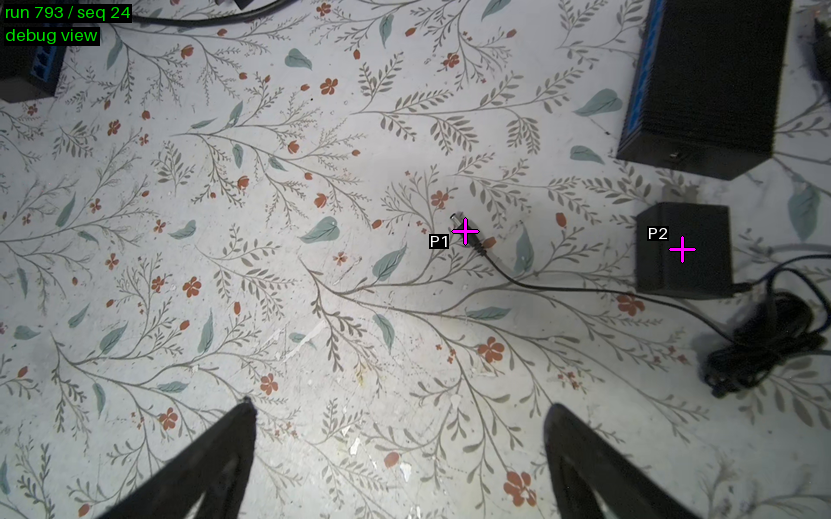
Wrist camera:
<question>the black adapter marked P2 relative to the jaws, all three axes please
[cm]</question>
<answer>16.1cm to the right, 1.6cm up and 8.4cm forward.</answer>
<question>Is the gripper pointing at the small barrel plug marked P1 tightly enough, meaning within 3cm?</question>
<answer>Nope.</answer>
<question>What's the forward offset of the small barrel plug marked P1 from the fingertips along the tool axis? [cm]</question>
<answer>12.9cm.</answer>
